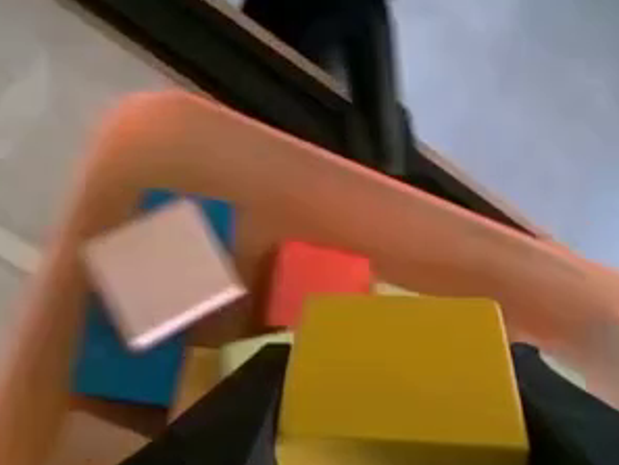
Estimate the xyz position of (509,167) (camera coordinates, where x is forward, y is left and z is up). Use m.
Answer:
(1.398, -0.413, 0.132)

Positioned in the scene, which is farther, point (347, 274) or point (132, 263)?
point (347, 274)

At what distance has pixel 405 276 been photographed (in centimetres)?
22.6

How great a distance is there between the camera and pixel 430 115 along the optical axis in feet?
4.488

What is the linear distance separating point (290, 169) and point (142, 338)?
64 mm

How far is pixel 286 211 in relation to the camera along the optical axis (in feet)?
0.696

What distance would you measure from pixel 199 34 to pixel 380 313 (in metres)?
0.185

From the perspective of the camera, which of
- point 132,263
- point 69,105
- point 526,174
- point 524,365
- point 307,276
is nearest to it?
point 524,365

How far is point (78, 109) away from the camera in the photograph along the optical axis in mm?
248

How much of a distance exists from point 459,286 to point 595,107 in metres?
1.437

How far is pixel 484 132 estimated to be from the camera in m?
1.400

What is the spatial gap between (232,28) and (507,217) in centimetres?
12.8

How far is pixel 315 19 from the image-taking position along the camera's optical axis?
0.878 feet

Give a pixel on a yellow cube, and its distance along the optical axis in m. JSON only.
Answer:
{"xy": [401, 438], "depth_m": 0.082}

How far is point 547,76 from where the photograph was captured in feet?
4.876

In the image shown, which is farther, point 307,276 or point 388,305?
point 307,276

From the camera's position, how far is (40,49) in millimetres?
250

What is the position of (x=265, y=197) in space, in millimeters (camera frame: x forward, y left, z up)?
(209, 13, 11)
